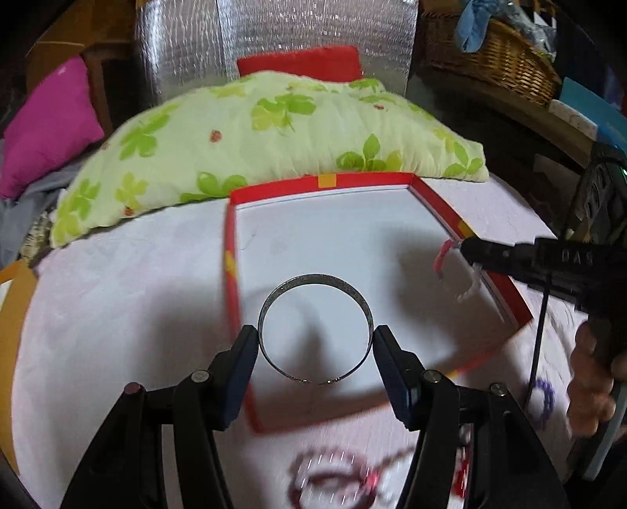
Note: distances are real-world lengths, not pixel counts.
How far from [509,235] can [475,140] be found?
787 millimetres

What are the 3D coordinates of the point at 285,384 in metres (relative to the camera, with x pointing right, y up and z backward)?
(-0.020, -0.084, -0.159)

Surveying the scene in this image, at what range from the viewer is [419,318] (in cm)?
19.5

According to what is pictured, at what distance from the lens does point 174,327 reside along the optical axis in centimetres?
18.6

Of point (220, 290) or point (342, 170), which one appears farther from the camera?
point (342, 170)

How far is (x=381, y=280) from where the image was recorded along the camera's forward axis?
221 mm

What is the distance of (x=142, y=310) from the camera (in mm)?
194

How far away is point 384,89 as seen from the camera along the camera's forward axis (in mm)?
534

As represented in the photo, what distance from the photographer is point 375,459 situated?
0.124 metres

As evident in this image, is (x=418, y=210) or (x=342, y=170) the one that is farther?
(x=342, y=170)

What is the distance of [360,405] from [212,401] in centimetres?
11.9

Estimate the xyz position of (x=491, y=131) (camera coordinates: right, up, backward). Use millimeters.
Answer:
(737, 567, -662)

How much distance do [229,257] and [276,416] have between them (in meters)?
0.138

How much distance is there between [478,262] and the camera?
147 mm

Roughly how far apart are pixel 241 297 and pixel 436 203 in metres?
0.274

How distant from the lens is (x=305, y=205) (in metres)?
0.292

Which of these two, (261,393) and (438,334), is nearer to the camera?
(261,393)

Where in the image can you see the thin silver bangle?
(315, 328)
